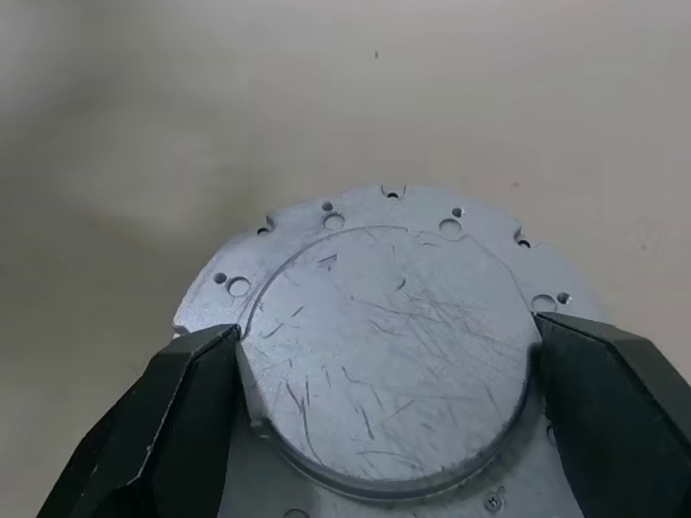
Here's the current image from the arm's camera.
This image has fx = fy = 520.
the spot at (331,432) distance from viewpoint	88mm
lens-to-spot at (206,332) distance	93mm
the spot at (476,498) z-depth	86mm
the spot at (382,328) observed depth	98mm
